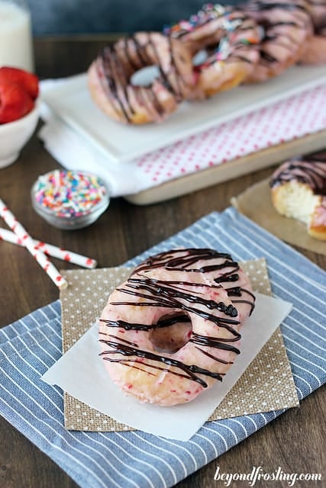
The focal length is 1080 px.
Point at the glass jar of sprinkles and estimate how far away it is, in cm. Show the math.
Position in the image: (69, 198)
Edges: (31, 195), (109, 200)
Size in the image = √((109 - 31)² + (200 - 195)²) = 78 px
Actual size ≈ 5.7 cm
Distance from the camera = focal length × actual size / size in the image = 1080 × 5.7 / 78 = 78.9 cm
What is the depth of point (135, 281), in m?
0.665
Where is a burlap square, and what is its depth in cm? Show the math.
Position in the image: (237, 402)
Edges: (62, 322), (294, 384)
Size in the image = √((294 - 62)² + (384 - 322)²) = 240 px
Actual size ≈ 14.9 cm
Distance from the camera = focal length × actual size / size in the image = 1080 × 14.9 / 240 = 67.0 cm
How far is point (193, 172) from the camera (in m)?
0.833
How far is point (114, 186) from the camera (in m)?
0.804
